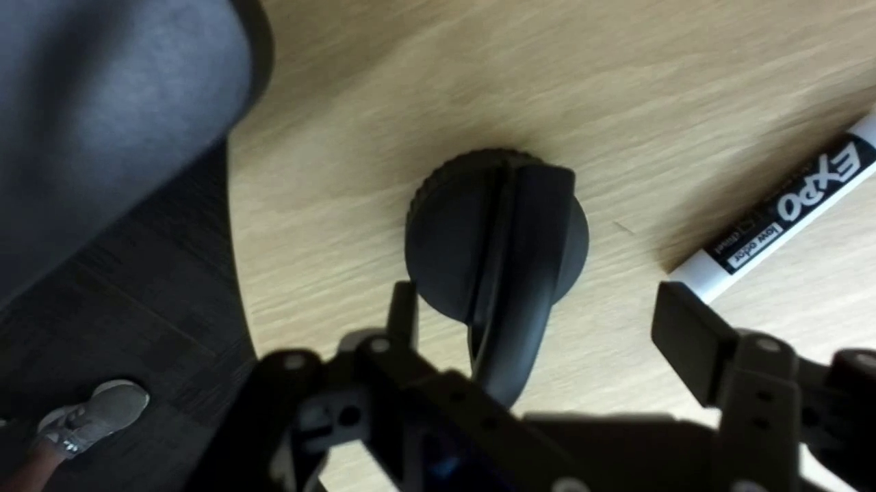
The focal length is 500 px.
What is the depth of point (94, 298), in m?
1.076
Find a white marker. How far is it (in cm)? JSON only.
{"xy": [835, 173], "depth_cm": 18.2}
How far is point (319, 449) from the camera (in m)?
0.115
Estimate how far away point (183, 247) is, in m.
1.031
